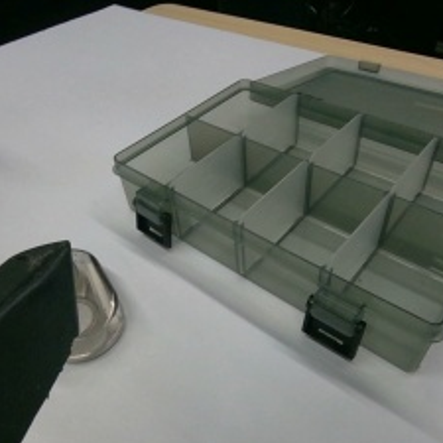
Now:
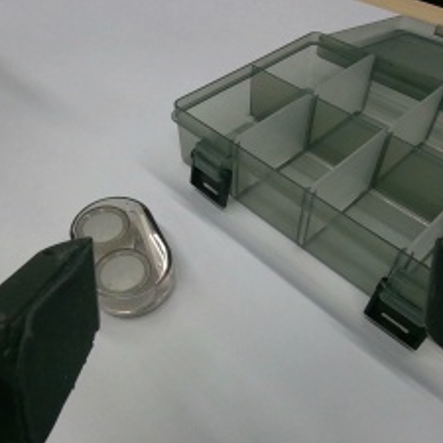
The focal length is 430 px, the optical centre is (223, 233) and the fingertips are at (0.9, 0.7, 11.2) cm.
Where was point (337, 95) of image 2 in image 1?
[266, 133]
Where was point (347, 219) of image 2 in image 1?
[271, 245]
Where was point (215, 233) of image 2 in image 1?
[162, 273]
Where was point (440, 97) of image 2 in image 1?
[357, 126]
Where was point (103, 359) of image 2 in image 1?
[59, 404]
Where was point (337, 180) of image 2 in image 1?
[265, 210]
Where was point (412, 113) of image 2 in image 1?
[330, 143]
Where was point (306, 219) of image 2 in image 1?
[240, 250]
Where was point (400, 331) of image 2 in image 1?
[336, 344]
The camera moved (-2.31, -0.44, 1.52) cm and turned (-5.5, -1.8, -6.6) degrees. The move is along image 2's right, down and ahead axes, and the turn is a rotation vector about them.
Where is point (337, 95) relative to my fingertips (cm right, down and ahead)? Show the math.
Same point in image 1: (266, 133)
Lens distortion: small
With the camera's turn undone = (266, 133) rotated by (5.5, 1.8, 6.6) degrees = (295, 95)
Parallax in x = 295 − 337 = -42 px
Pixels from centre = 295 − 223 = 72 px
Depth = (focal length × move right − pixels from centre × move ahead) ÷ parallax = (430 × (-2.31) − 72 × 1.52) ÷ (-42) = (-993.3 − 109.44) ÷ (-42) = -1102.74 ÷ (-42) = 26.3 cm
Right of the camera = (x − centre x) × depth ÷ focal length = (337 − 223) × 26.3 ÷ 430 = 7.0 cm
Down from the camera = (y − centre y) × depth ÷ focal length = (95 − 233) × 26.3 ÷ 430 = -8.4 cm
Offset = (right, down, depth) − fingertips = (7.0, -8.4, 26.3) − (0.9, 0.7, 11.2) = (6.1, -9.1, 15.1) cm
Between the fingers? no
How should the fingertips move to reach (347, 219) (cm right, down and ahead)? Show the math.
Same point in image 1: (271, 245)
Lens distortion: small
With the camera's turn undone = (271, 245) rotated by (5.5, 1.8, 6.6) degrees = (285, 210)
Parallax in x = 285 − 347 = -62 px
Pixels from centre = 285 − 223 = 62 px
Depth = (focal length × move right − pixels from centre × move ahead) ÷ parallax = (430 × (-2.31) − 62 × 1.52) ÷ (-62) = (-993.3 − 94.24) ÷ (-62) = -1087.54 ÷ (-62) = 17.5 cm
Right of the camera = (x − centre x) × depth ÷ focal length = (347 − 223) × 17.5 ÷ 430 = 5.0 cm
Down from the camera = (y − centre y) × depth ÷ focal length = (219 − 233) × 17.5 ÷ 430 = -0.6 cm
Offset = (right, down, depth) − fingertips = (5.0, -0.6, 17.5) − (0.9, 0.7, 11.2) = (4.1, -1.3, 6.3) cm
Between the fingers? no
